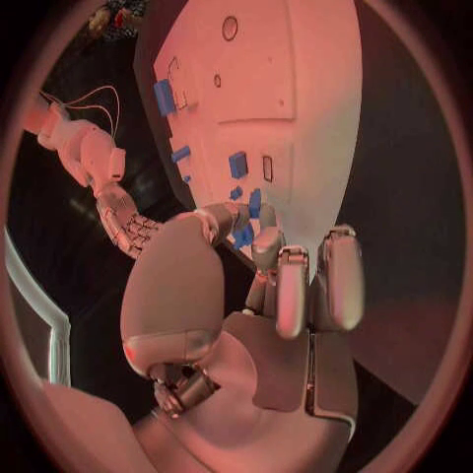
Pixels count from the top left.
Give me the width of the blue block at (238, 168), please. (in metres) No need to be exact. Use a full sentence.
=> The breadth of the blue block at (238, 168) is about 0.02 metres.
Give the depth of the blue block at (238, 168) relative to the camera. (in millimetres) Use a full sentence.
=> The distance from the camera to the blue block at (238, 168) is 144 millimetres.
